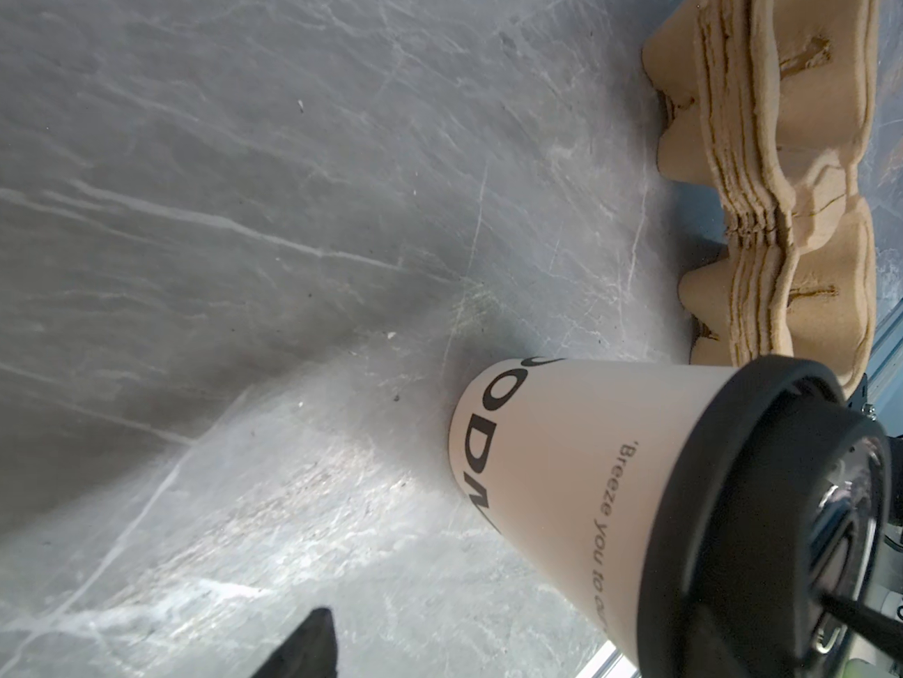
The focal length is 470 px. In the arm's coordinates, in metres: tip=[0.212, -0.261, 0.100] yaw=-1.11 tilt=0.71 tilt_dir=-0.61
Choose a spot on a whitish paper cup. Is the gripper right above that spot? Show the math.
Whitish paper cup: at (570, 433)
Going straight down, the gripper lands at: (360, 489)
Offset right in the image ≈ 0.035 m
Offset up in the image ≈ 0.028 m
Image right, in the arm's axes = (cos(yaw), sin(yaw)) = (cos(-1.11), sin(-1.11)) = (0.445, -0.896)
Image up, in the arm's axes = (-sin(yaw), cos(yaw)) = (0.896, 0.445)
Move = offset right · image right + offset up · image up = 0.035 · (0.445, -0.896) + 0.028 · (0.896, 0.445) = (0.041, -0.019) m
New position = tip + move = (0.212, -0.261) + (0.041, -0.019) = (0.253, -0.280) m
Length of the move = √(0.041² + (-0.019)²) = 0.045 m
Lined up (within 0.02 m)? 0.045 ≥ 0.02, so no
